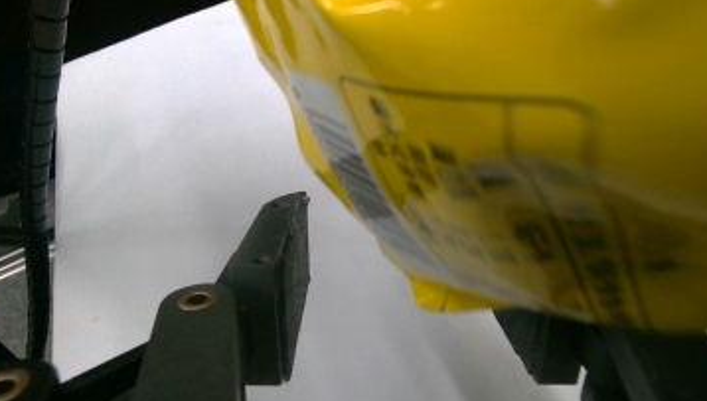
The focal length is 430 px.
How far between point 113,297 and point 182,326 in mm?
155

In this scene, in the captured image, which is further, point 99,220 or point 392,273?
point 99,220

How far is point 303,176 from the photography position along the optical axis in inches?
8.53

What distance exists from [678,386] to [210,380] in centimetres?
5.9

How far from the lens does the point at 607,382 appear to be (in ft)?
0.218

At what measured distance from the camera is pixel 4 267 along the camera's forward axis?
3.859 ft

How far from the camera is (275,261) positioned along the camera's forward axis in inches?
3.02

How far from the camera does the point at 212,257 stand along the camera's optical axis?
0.196m

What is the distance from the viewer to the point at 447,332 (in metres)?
0.153

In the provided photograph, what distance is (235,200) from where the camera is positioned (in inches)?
8.52

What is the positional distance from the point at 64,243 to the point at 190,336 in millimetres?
201

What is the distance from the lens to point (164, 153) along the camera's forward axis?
0.250m

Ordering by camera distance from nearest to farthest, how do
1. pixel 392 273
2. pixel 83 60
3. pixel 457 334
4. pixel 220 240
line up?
pixel 457 334, pixel 392 273, pixel 220 240, pixel 83 60

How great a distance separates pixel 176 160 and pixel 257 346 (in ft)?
0.634

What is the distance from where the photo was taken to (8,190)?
119.4cm

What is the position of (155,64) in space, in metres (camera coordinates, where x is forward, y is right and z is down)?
(0.317, -0.145, -0.100)

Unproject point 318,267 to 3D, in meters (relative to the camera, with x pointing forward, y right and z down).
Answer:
(0.182, -0.014, 0.028)

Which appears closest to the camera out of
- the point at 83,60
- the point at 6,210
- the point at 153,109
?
the point at 153,109

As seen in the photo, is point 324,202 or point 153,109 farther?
point 153,109

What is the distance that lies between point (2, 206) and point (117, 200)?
1.380 metres

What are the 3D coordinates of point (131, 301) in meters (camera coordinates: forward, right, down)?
(0.189, -0.098, 0.044)

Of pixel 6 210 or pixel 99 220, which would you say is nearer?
pixel 99 220

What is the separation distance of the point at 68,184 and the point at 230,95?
107 millimetres
